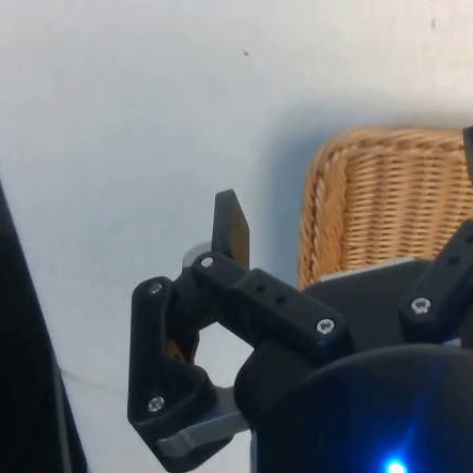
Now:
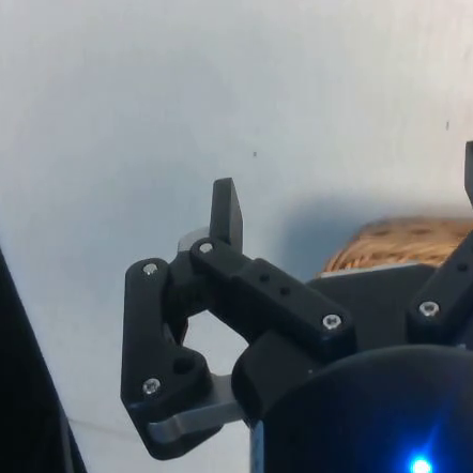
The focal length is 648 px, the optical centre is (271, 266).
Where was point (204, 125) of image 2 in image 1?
[197, 20]
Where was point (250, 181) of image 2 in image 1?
[241, 83]
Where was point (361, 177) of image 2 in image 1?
[349, 79]
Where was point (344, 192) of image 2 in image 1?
[332, 96]
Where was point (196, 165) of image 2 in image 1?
[188, 65]
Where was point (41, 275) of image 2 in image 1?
[32, 188]
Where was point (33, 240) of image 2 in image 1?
[25, 148]
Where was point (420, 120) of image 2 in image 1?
[407, 16]
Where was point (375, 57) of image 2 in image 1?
out of view
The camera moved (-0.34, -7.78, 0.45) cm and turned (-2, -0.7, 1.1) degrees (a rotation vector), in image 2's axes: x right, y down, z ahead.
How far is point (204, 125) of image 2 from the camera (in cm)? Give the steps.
In image 1: (197, 20)
Lens distortion: small
Without the rotation = (197, 20) rotated by (2, 0.7, -1.1) degrees = (199, -4)
Parallax in y = -4 - 125 = -129 px
Pixels from centre = -4 - 266 = -270 px
Depth = (focal length × move down - pixels from centre × move ahead) / parallax = (648 × (-7.78) - (-270) × 0.45) / (-129) = (-5041.44 - (-121.5)) / (-129) = -4919.94 / (-129) = 38.1 cm
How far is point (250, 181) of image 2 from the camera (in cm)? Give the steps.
In image 1: (241, 83)
Lens distortion: small
Without the rotation = (241, 83) rotated by (2, 0.7, -1.1) degrees = (245, 59)
Parallax in y = 59 - 181 = -122 px
Pixels from centre = 59 - 266 = -207 px
Depth = (focal length × move down - pixels from centre × move ahead) / parallax = (648 × (-7.78) - (-207) × 0.45) / (-122) = (-5041.44 - (-93.15)) / (-122) = -4948.29 / (-122) = 40.6 cm
